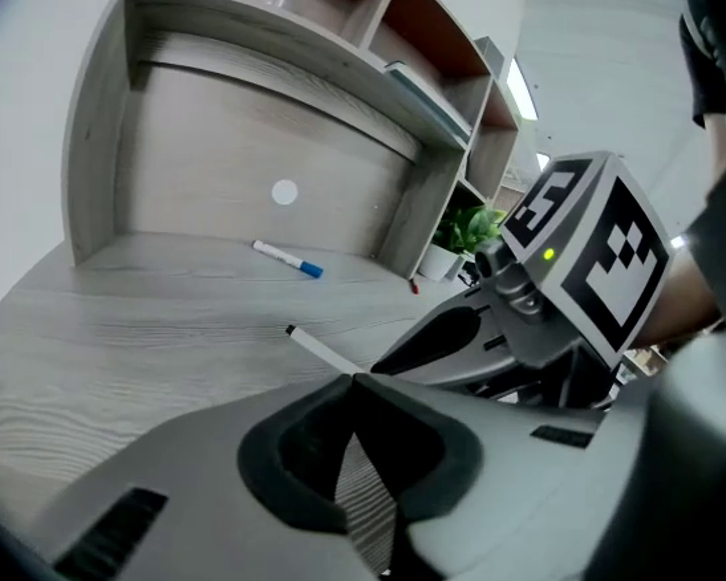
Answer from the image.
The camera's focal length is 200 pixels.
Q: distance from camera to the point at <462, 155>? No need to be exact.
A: 36 centimetres.
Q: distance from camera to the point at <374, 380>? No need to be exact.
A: 10 centimetres.
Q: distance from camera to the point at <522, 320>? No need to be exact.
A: 8 centimetres.
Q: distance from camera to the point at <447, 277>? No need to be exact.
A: 65 centimetres.
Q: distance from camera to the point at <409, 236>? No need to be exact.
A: 48 centimetres.
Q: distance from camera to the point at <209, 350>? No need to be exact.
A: 15 centimetres.
